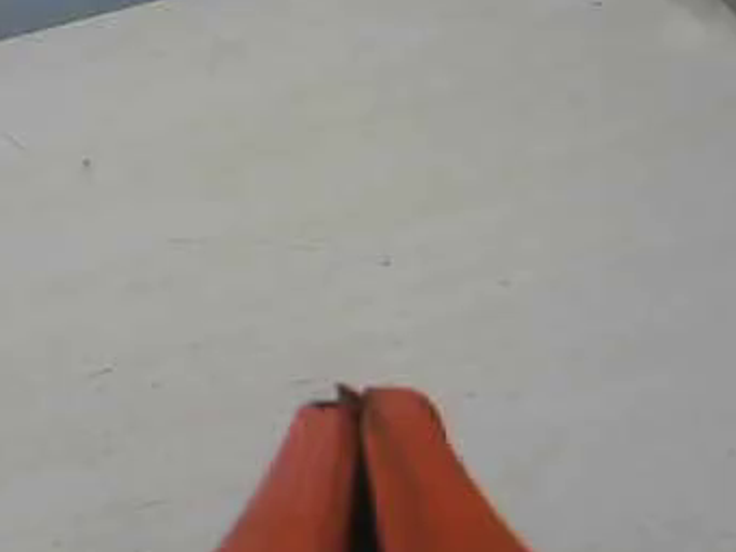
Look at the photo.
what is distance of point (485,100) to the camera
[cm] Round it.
49 centimeters or so.
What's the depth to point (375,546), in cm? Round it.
It's 10 centimeters away.
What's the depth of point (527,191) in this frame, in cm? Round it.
Point (527,191) sits about 43 centimeters away.
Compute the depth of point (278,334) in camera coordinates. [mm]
Looks like 398 millimeters.
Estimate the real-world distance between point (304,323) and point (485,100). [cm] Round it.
Roughly 16 centimeters.
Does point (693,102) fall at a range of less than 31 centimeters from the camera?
no
